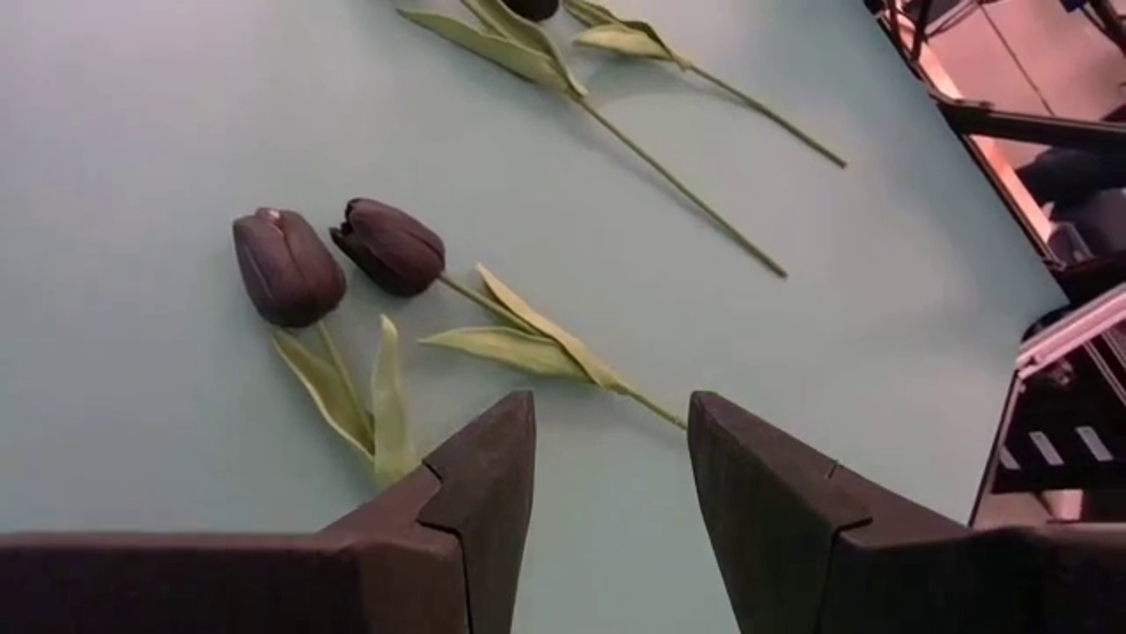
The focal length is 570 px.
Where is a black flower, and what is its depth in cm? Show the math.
Pixel: (287, 263)
Endpoints: (249, 215), (319, 319)
Size in the image = √((319 − 249)² + (319 − 215)²) = 125 px
Actual size ≈ 4.6 cm
Depth = focal length × actual size ÷ size in the image = 570 × 4.6 ÷ 125 = 21.0 cm
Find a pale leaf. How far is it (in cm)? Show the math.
Pixel: (319, 377)
Endpoints: (289, 335), (372, 457)
Size in the image = √((372 − 289)² + (457 − 335)²) = 148 px
Actual size ≈ 5.8 cm
Depth = focal length × actual size ÷ size in the image = 570 × 5.8 ÷ 148 = 22.3 cm
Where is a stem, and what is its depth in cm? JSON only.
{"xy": [764, 258], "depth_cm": 38.1}
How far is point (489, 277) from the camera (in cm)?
27.0
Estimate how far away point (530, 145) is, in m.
0.32
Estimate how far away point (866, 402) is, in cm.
39.0
